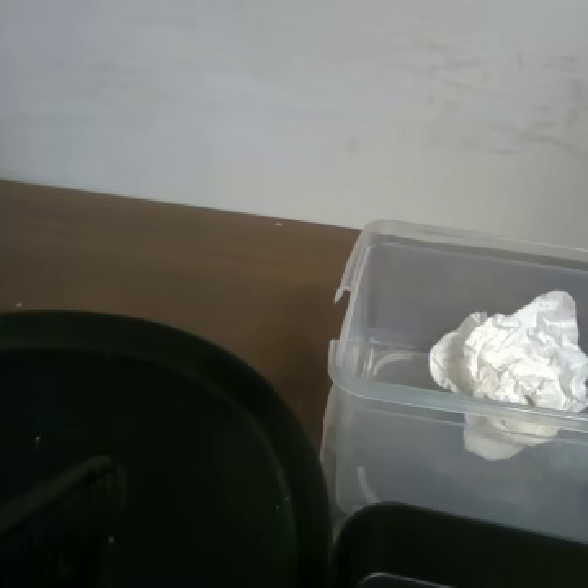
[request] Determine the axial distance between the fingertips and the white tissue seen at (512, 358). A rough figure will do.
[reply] Something like 21cm.
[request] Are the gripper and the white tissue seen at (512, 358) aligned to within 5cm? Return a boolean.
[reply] false
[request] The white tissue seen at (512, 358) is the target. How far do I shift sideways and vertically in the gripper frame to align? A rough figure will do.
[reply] Move 8cm right and 10cm down.
